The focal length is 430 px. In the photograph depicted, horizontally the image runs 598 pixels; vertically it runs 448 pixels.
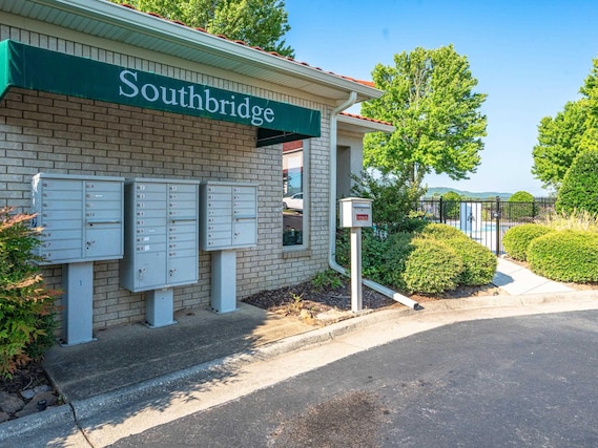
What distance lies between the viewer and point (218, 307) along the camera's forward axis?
20.5ft

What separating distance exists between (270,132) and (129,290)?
123 inches

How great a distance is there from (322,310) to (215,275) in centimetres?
166

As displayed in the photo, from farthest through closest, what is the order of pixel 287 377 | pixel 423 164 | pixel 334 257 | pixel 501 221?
1. pixel 423 164
2. pixel 501 221
3. pixel 334 257
4. pixel 287 377

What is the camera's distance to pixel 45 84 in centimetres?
389

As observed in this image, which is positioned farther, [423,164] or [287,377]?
[423,164]

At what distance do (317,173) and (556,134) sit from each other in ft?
97.7

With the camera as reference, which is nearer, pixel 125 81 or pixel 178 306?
pixel 125 81

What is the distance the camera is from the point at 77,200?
4709 millimetres

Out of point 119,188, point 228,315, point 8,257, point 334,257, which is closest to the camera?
point 8,257

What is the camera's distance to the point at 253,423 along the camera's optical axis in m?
3.35

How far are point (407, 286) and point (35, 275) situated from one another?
18.2 feet

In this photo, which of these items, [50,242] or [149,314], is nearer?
[50,242]

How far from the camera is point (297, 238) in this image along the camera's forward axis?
7856 millimetres

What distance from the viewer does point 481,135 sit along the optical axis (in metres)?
32.4

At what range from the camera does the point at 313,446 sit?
3.04 metres

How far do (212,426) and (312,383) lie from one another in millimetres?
1145

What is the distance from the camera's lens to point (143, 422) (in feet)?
11.0

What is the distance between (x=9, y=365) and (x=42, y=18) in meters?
3.68

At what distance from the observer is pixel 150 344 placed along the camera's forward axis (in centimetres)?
486

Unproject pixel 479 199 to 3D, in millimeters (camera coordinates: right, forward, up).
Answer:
(5312, 12726, 712)

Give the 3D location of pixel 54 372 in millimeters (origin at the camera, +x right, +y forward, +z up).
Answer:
(-2311, 4009, -1408)

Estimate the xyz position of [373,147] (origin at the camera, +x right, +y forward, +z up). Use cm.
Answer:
(613, 3546, 632)
